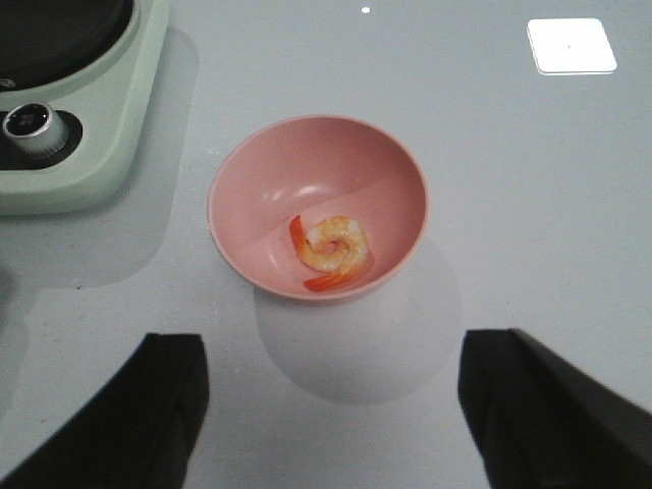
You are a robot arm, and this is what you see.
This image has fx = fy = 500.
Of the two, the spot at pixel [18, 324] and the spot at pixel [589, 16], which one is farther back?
The spot at pixel [589, 16]
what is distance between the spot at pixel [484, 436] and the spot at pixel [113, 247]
32.4 cm
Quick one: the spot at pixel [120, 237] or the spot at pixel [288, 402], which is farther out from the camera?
The spot at pixel [120, 237]
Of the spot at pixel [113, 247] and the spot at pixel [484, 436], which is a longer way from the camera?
The spot at pixel [113, 247]
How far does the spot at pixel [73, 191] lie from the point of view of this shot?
32.6 cm
